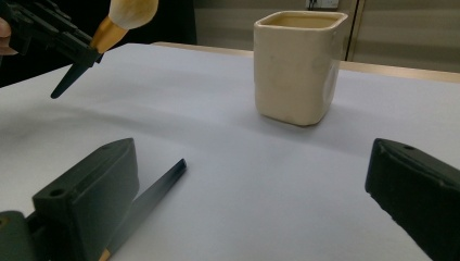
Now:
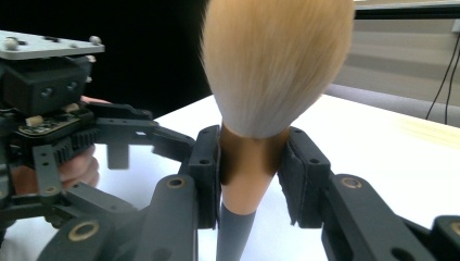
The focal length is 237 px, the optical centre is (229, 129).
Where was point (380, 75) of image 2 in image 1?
hidden
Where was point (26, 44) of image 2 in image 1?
out of view
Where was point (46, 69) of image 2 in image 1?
out of view
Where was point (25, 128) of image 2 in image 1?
out of view
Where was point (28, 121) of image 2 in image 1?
out of view
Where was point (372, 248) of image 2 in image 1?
on the gripper
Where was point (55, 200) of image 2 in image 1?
out of view
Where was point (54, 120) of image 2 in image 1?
out of view
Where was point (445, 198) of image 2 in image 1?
hidden
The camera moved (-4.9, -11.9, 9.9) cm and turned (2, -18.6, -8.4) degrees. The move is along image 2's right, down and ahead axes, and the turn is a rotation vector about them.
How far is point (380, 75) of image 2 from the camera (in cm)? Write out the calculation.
In image 1: hidden, so can't triangulate
Depth ≈ 130.8 cm
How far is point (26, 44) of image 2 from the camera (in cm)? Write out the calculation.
In image 1: out of view, so can't triangulate
Depth ≈ 15.2 cm
